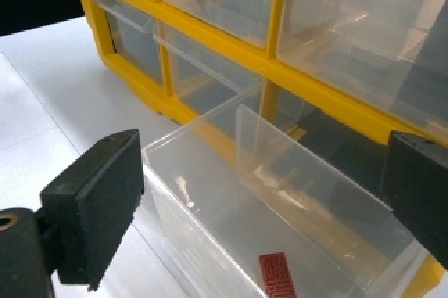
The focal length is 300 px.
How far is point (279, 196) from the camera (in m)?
0.209
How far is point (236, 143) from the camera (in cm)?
20.3
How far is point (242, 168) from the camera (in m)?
0.225
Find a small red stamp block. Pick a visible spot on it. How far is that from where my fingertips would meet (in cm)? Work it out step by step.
Where the fingertips would meet: pixel (257, 149), depth ≈ 11.2 cm
Small red stamp block: pixel (276, 276), depth ≈ 16.1 cm
Ahead = object depth − fingertip depth = 16.1 − 11.2 = 4.9 cm
Right of the fingertips ≈ 1.4 cm
Down from the fingertips ≈ 7.1 cm
Distance = √(ahead² + right² + down²) = √(4.9² + 1.4² + 7.1²) = 8.7 cm
